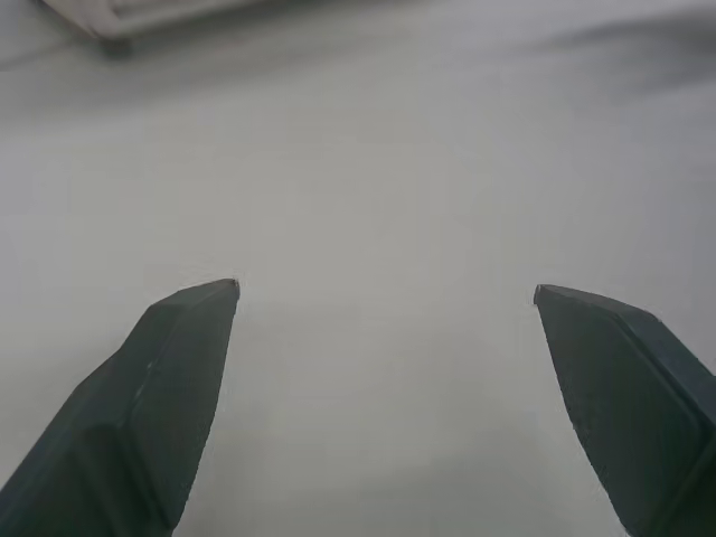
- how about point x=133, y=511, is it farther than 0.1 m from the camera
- no
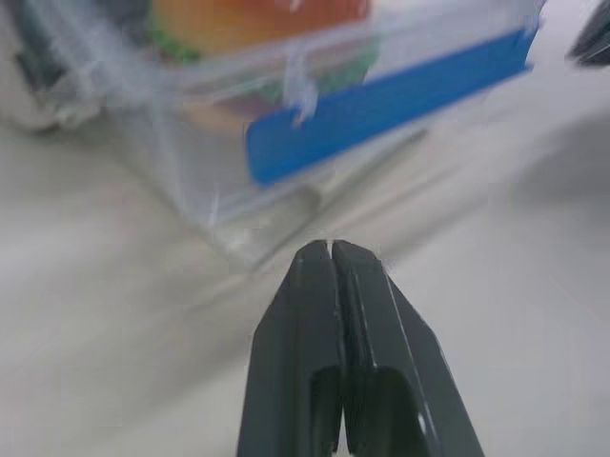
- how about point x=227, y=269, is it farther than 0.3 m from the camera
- no
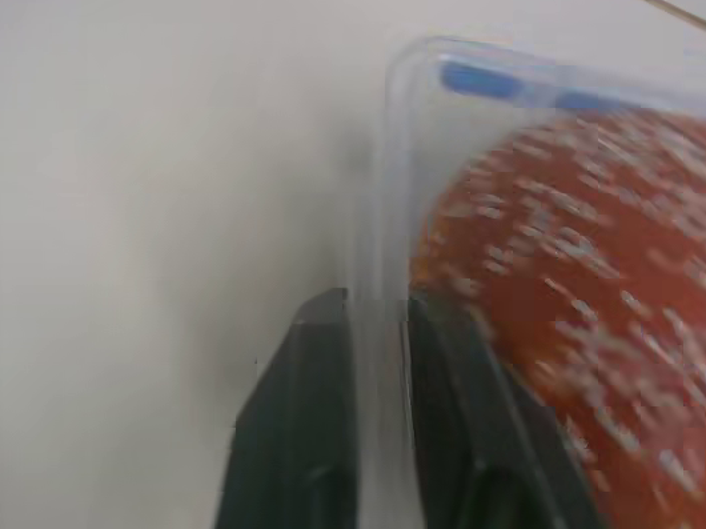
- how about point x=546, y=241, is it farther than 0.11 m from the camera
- no
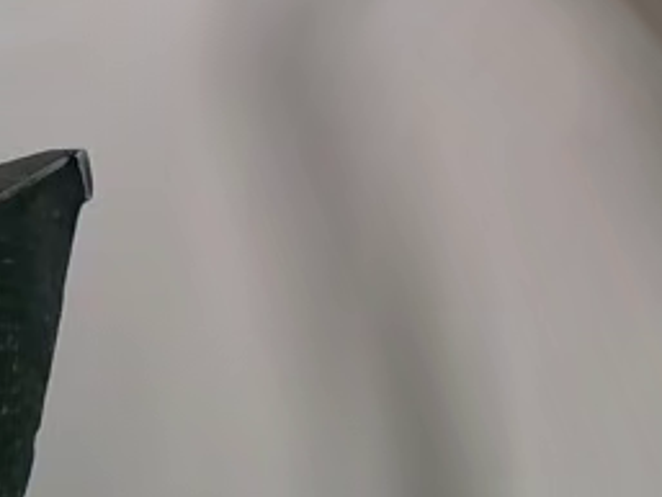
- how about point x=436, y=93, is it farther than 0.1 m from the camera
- yes
